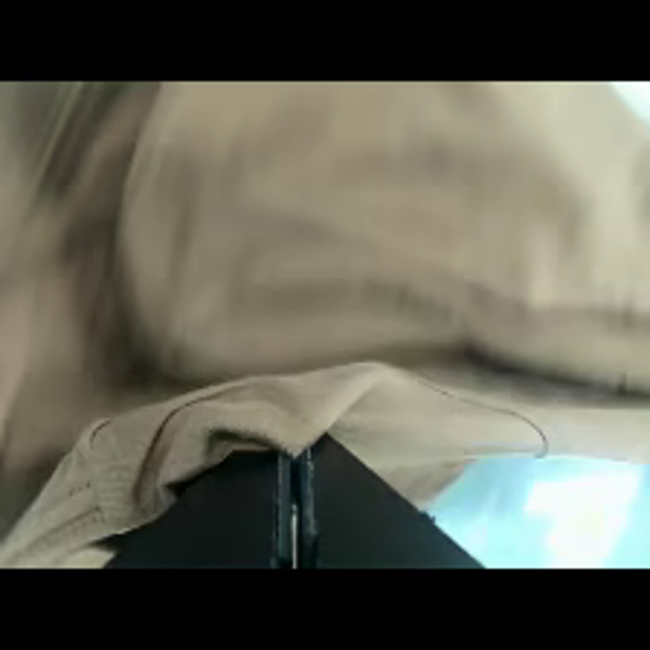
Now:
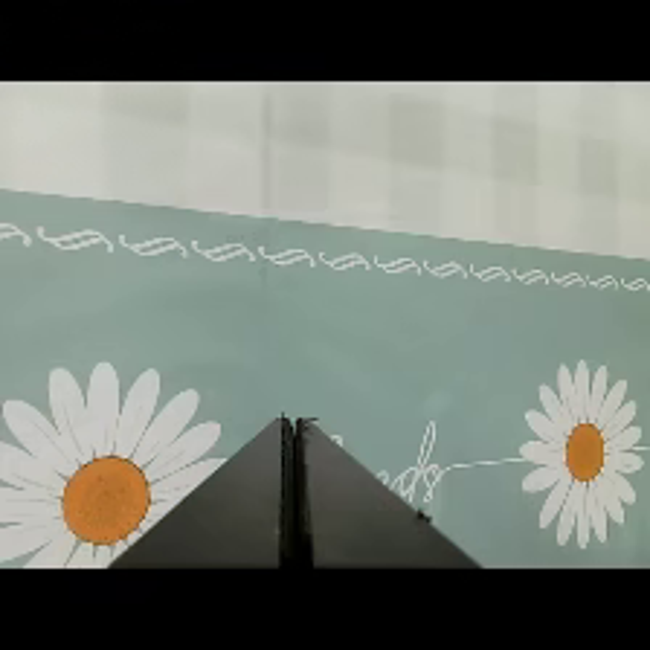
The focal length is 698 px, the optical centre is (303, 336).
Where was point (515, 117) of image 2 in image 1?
out of view
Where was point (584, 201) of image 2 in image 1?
out of view
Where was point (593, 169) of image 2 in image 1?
out of view
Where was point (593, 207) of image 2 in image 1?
out of view
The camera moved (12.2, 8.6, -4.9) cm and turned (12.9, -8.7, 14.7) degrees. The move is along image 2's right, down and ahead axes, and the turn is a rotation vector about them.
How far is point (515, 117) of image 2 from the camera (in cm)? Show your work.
Same point in image 1: out of view, so can't triangulate
Depth by eye ~ 43.5 cm
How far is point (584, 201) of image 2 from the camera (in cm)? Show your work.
Same point in image 1: out of view, so can't triangulate
Depth by eye ~ 46.5 cm
